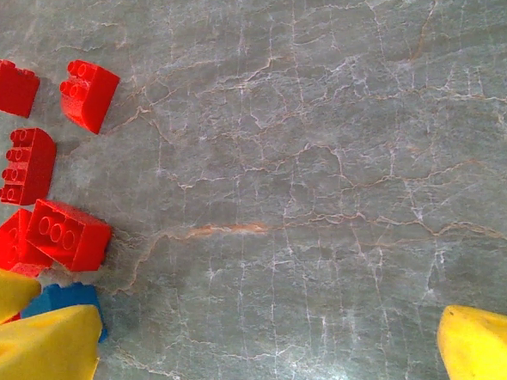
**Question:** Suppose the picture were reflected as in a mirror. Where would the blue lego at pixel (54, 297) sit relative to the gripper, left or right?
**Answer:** right

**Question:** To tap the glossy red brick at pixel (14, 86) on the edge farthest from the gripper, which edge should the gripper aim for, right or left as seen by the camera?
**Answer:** left

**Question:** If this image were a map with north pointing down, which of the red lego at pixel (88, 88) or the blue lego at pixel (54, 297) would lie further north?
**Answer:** the blue lego

